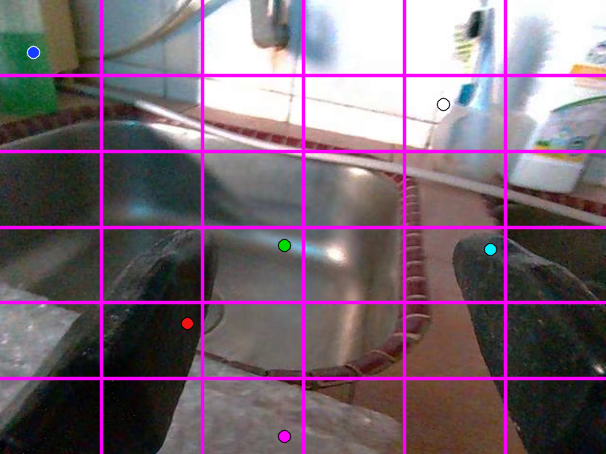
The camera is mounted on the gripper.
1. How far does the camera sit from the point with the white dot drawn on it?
47.8 cm
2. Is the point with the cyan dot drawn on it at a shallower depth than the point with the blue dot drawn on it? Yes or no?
Yes
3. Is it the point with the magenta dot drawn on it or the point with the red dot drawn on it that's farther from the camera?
The point with the magenta dot drawn on it
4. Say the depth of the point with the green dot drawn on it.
50.9 cm
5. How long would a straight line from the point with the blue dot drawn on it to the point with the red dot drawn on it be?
45.2 cm
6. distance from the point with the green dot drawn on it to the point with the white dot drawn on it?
26.9 cm
